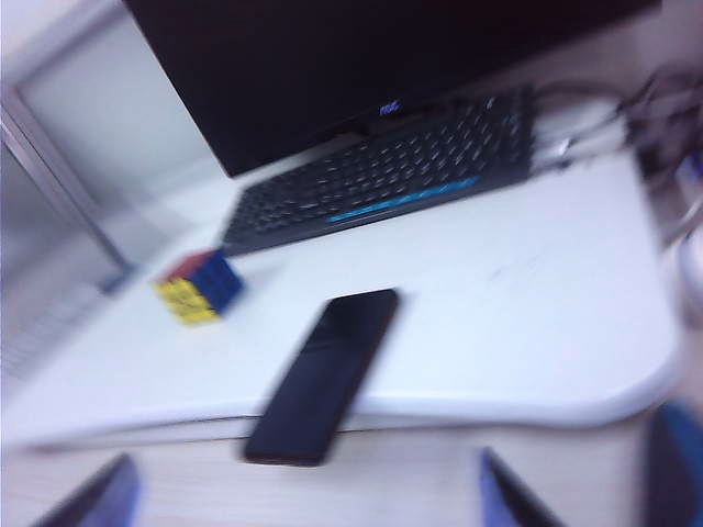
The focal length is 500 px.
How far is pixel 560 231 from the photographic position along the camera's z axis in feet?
1.238

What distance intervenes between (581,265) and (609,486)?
137mm

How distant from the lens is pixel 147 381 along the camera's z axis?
1.568 ft

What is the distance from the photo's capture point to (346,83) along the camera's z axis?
57.9 centimetres

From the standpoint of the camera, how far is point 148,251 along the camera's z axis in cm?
100.5

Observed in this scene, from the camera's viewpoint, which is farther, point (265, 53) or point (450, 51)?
point (265, 53)

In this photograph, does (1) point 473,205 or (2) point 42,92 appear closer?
(1) point 473,205

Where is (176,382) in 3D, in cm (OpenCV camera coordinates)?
(-16.3, 10.8, 45.0)

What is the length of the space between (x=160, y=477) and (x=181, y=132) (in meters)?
0.581

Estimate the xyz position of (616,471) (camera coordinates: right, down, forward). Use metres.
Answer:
(0.135, 0.109, 0.261)

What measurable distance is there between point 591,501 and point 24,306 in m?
0.928

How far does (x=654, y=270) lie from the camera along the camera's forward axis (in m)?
0.297

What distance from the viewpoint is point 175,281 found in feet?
1.655

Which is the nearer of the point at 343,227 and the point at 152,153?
the point at 343,227

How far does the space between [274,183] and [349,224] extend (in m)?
0.188

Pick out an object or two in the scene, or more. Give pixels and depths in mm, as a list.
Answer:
- cube (197, 286): 504 mm

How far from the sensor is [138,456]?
466 millimetres

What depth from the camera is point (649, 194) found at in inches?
17.54
